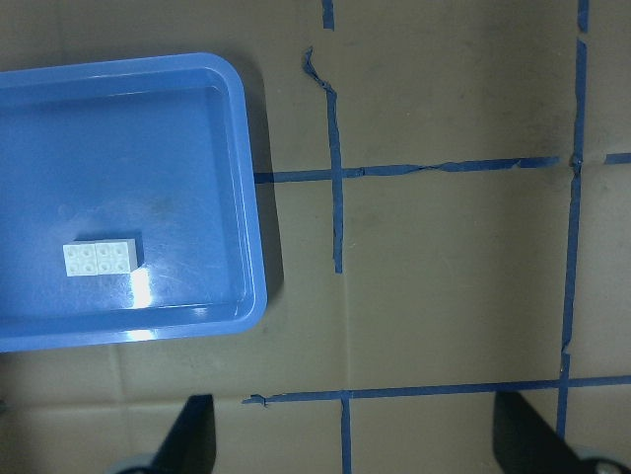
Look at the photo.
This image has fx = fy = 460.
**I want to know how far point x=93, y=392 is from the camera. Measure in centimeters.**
Depth: 50.7 cm.

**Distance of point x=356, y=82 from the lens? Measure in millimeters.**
Depth: 441 mm.

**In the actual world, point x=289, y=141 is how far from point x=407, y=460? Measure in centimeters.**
They're about 37.9 cm apart.

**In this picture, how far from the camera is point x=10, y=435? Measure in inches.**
Approximately 20.4 in.

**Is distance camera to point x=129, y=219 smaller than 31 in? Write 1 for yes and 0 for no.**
1

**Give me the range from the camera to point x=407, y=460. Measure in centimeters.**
The depth is 52.2 cm.

